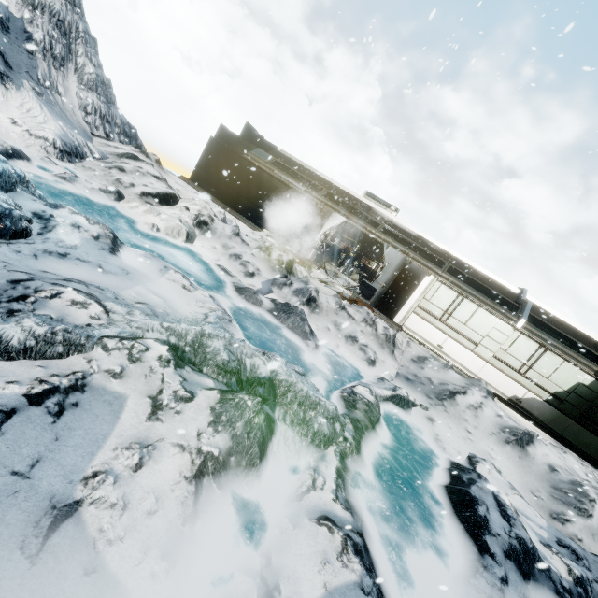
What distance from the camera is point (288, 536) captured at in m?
3.12

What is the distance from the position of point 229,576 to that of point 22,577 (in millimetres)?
1528

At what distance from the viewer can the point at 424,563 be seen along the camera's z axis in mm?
4027

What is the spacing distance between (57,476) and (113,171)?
1159 cm

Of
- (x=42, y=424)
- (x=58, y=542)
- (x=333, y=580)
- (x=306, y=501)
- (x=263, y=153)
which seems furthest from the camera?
(x=263, y=153)

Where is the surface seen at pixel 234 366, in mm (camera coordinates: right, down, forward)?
(-968, 1025, 4523)

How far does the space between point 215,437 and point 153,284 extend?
13.1 feet

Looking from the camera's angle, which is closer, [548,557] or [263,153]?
[548,557]

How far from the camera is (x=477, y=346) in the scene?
1277cm

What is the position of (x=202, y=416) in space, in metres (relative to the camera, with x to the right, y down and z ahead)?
(-1.10, 1.34, 3.41)

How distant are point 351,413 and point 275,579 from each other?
3.57 m

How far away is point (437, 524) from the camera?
16.1 ft

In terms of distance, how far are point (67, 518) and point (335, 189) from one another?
17418 millimetres

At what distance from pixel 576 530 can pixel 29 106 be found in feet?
66.4

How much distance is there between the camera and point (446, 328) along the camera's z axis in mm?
13164

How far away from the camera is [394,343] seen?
37.6 feet

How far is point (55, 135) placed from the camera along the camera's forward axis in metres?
9.98

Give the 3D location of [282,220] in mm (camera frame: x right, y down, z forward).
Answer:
(-854, -4122, 15609)

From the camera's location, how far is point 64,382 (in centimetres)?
287

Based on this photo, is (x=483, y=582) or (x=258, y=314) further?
(x=258, y=314)

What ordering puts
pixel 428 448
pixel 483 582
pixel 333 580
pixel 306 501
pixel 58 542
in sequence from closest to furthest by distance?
pixel 58 542
pixel 333 580
pixel 306 501
pixel 483 582
pixel 428 448

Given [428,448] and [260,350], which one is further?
[428,448]

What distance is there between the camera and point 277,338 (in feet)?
26.4
